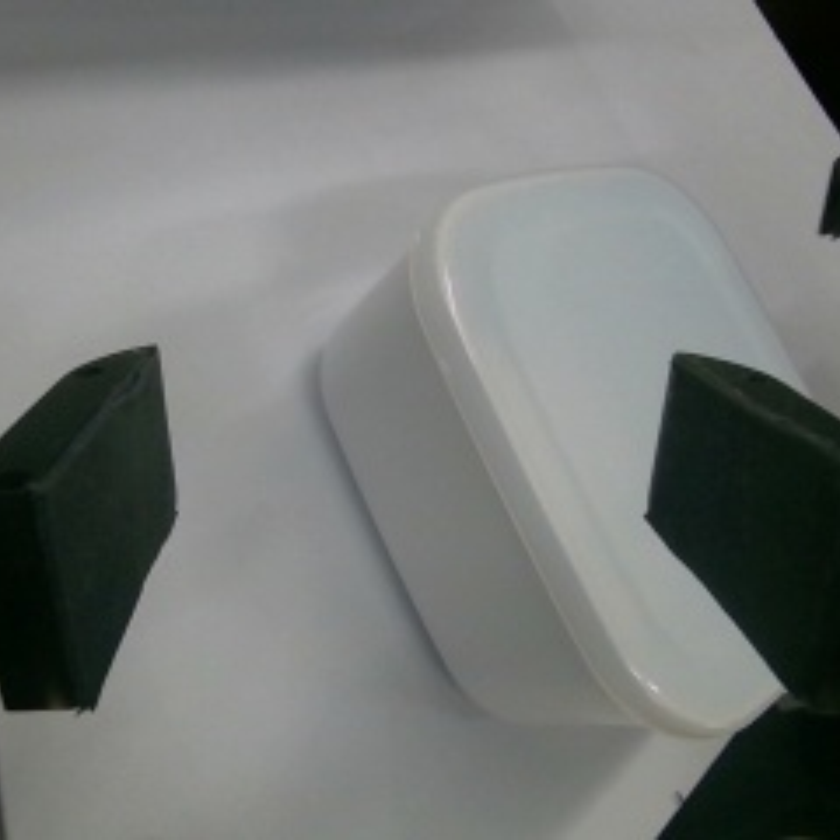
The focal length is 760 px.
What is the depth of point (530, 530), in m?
0.142
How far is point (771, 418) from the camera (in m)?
0.083
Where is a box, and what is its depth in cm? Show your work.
Location: (568, 435)
Endpoints: (459, 196), (728, 734)
Size in the image = √((728 − 459)² + (734 − 196)²) = 602 px
Physical size ≈ 11.8 cm
Distance = focal length × physical size / size in the image = 760 × 11.8 / 602 = 14.9 cm
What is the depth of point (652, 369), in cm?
17.2
